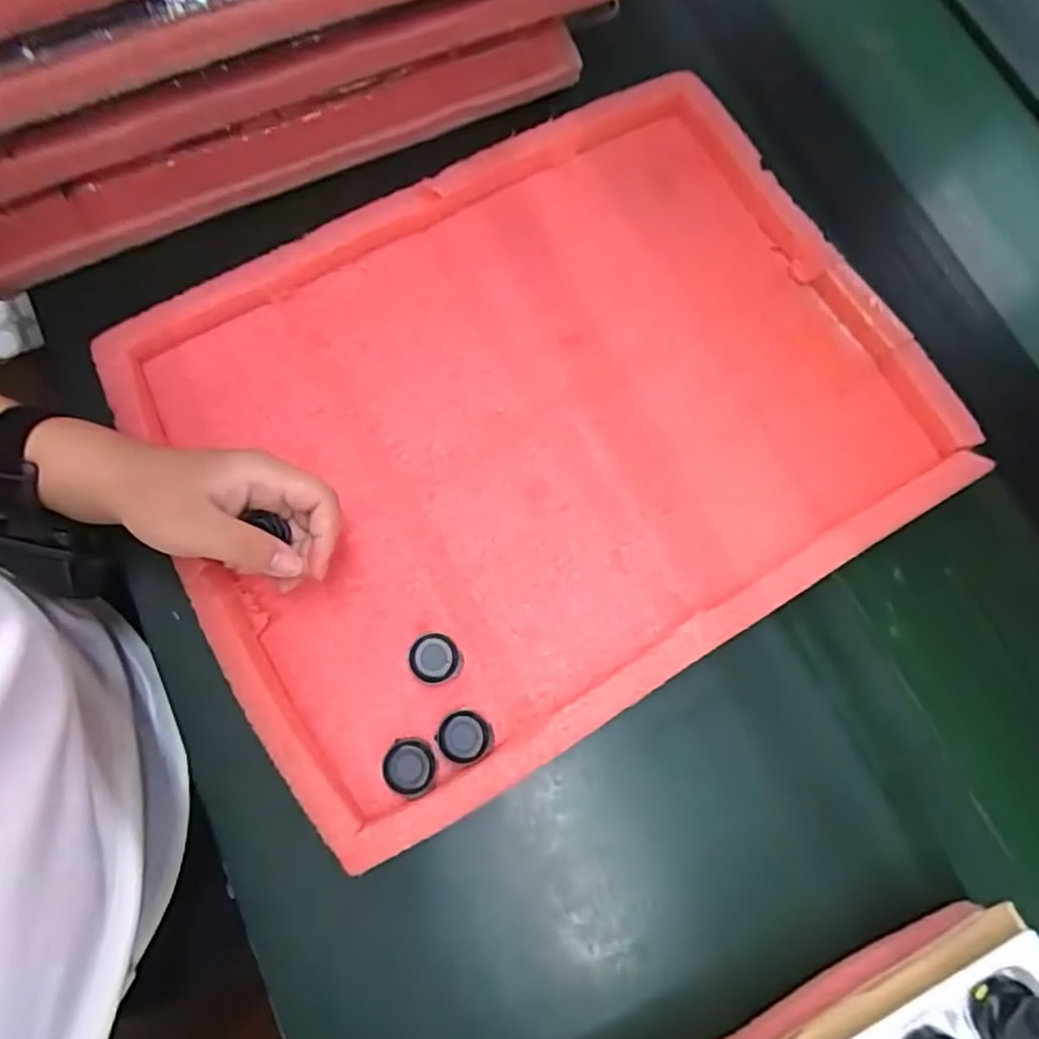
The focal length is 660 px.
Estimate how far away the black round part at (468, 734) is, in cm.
37.2
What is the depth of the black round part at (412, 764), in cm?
36.8
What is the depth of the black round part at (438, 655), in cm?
38.5
